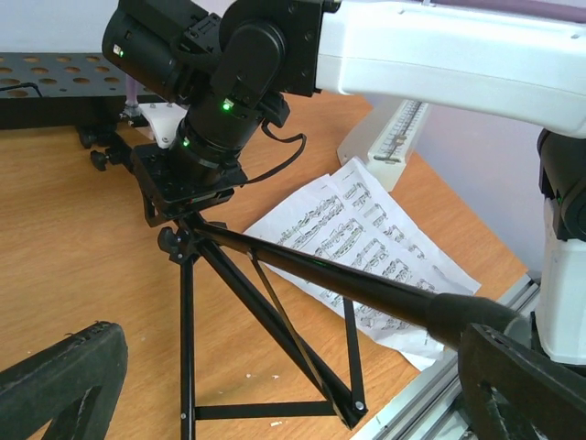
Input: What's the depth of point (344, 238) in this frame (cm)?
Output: Close to 53.5 centimetres.
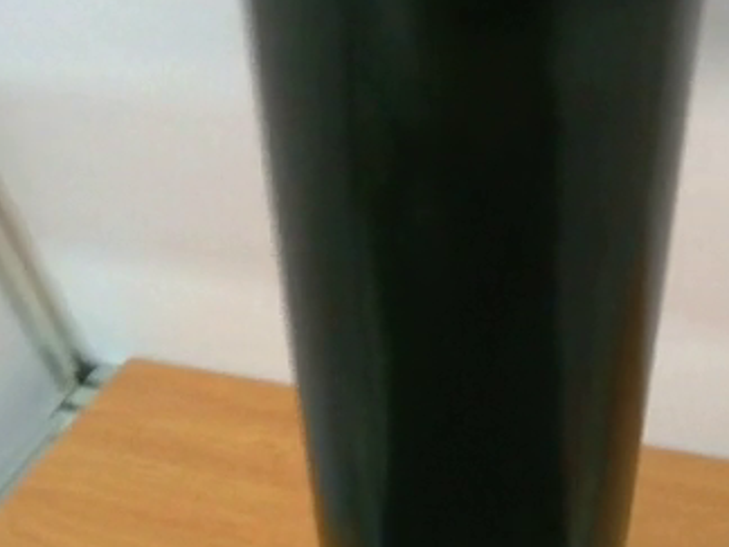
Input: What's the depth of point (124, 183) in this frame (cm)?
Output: Close to 68.0 centimetres.
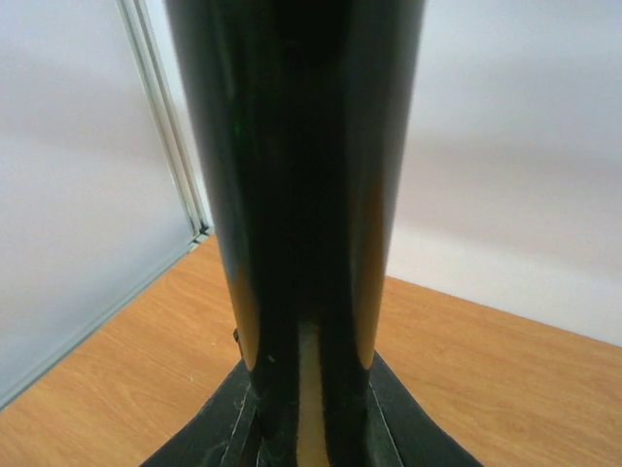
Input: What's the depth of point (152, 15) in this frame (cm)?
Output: Close to 60.6 centimetres.
